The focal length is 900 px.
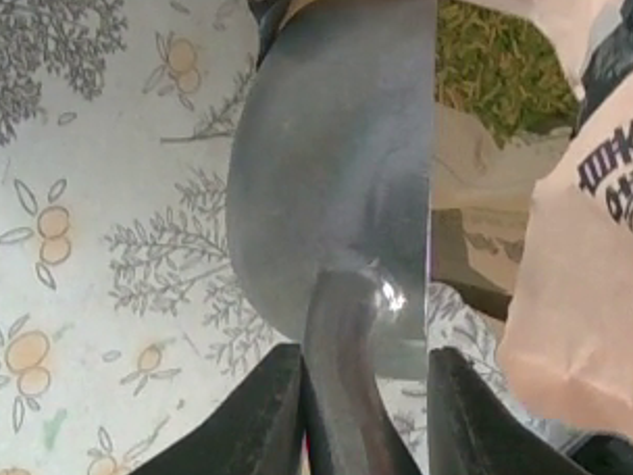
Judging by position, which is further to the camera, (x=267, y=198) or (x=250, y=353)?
(x=250, y=353)

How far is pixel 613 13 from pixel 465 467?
153 millimetres

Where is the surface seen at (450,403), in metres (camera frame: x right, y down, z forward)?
(0.017, 0.021, 0.111)

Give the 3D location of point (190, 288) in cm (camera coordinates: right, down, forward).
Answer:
(-4.0, 1.6, 29.1)

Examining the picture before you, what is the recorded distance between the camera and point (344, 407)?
0.124 metres

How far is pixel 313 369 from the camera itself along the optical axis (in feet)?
0.437

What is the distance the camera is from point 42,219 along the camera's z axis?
0.247 metres

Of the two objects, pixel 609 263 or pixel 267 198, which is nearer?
pixel 267 198

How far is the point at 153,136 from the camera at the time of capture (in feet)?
0.873

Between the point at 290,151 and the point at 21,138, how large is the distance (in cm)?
10.2

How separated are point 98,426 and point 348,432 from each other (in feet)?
0.574

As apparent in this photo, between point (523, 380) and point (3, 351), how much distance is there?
13.9 centimetres

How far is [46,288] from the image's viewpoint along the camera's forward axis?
253mm

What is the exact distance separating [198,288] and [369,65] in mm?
147

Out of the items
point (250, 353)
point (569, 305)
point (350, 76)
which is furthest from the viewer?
point (250, 353)

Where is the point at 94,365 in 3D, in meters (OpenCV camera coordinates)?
(-0.065, 0.038, 0.271)

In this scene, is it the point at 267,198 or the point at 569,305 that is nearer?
the point at 267,198

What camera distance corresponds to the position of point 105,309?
269mm

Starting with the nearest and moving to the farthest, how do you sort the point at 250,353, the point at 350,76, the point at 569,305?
the point at 350,76 → the point at 569,305 → the point at 250,353

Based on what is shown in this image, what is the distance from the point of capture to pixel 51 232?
0.819 ft

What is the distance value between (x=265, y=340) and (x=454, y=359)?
0.639 ft

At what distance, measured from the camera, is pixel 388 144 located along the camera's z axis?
0.513 ft

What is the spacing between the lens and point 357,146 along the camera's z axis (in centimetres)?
15.8
